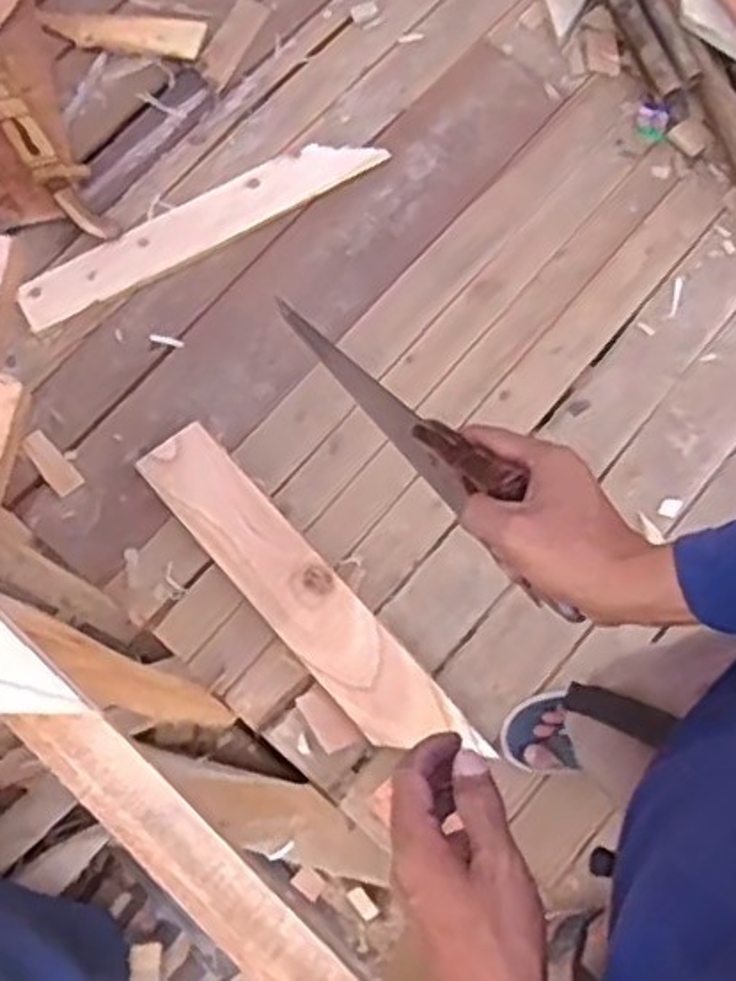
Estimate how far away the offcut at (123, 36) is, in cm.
175.3
